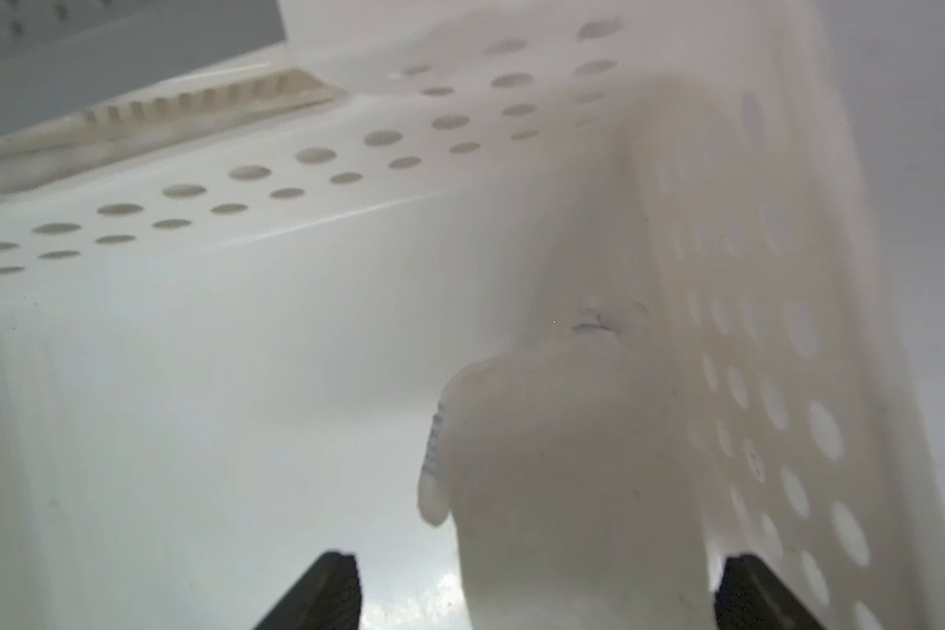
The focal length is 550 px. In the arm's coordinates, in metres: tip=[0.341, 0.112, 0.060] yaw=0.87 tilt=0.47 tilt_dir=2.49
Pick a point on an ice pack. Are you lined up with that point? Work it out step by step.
Ice pack: pixel (577, 549)
Going straight down, the gripper lands at: (532, 566)
Gap right in the image ≈ 0.007 m
Gap up in the image ≈ 0.004 m
Image right, in the arm's axes = (cos(yaw), sin(yaw)) = (cos(0.87), sin(0.87)) = (0.645, 0.764)
Image up, in the arm's axes = (-sin(yaw), cos(yaw)) = (-0.764, 0.645)
Move = gap right · image right + gap up · image up = 0.007 · (0.645, 0.764) + 0.004 · (-0.764, 0.645) = (0.001, 0.008) m
Goal = tip + move = (0.341, 0.112) + (0.001, 0.008) = (0.342, 0.120) m
Length of the move = √(0.001² + 0.008²) = 0.008 m
Lined up (within 0.02 m)? 0.008 < 0.02, so yes
